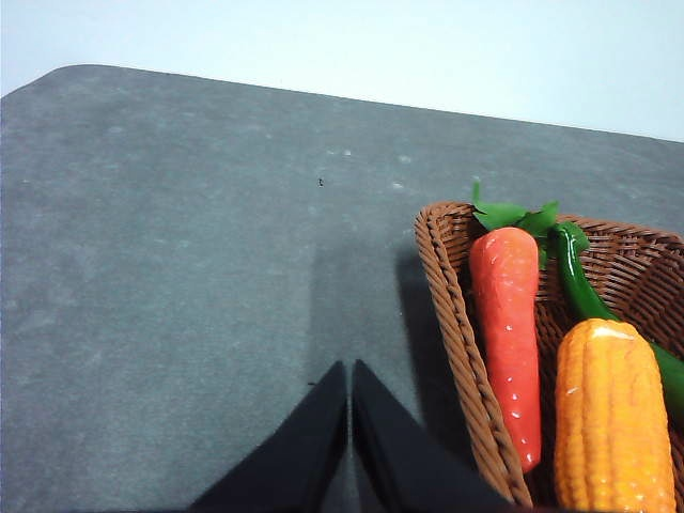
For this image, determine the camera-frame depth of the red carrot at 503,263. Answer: 283 mm
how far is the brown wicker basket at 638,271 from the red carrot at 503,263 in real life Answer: 134 mm
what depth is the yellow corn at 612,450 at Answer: 192 mm
